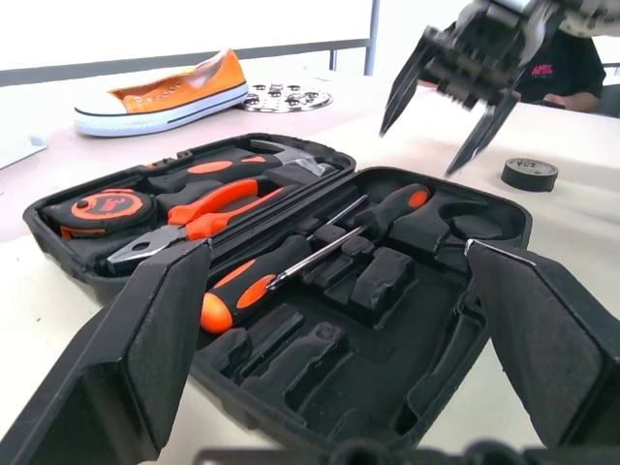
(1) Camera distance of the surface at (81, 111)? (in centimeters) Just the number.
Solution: 46.2
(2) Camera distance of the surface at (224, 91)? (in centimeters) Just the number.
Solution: 58.5
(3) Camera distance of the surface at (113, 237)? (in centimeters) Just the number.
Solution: 24.0
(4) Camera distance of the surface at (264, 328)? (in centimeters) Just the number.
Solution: 19.2
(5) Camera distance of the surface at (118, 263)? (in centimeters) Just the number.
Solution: 21.5
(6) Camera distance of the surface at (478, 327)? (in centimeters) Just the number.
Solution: 18.2
